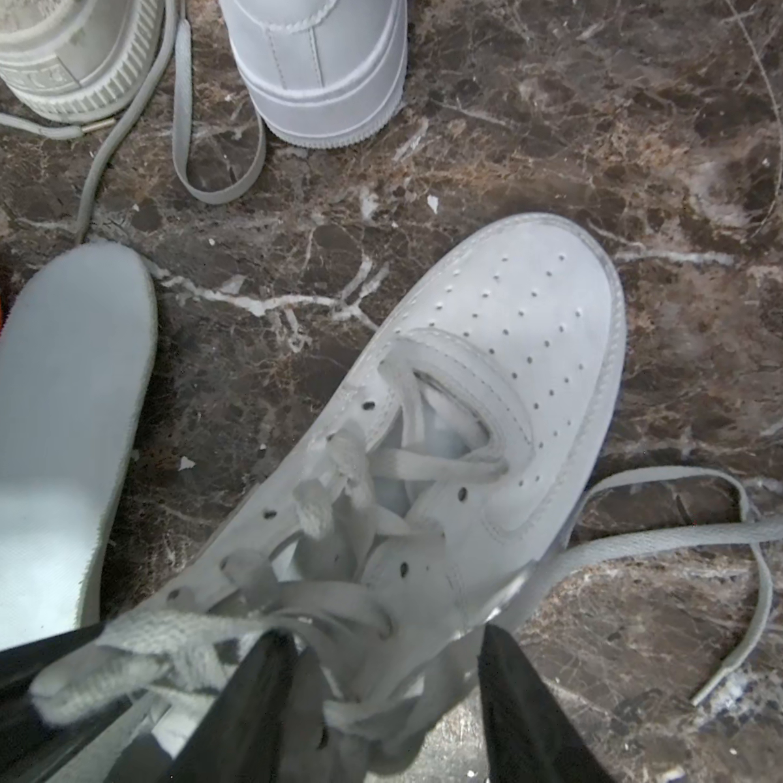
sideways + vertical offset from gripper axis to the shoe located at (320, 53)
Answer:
2.2 centimetres to the left / 12.3 centimetres up.
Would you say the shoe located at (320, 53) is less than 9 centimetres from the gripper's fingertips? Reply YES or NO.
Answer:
NO.
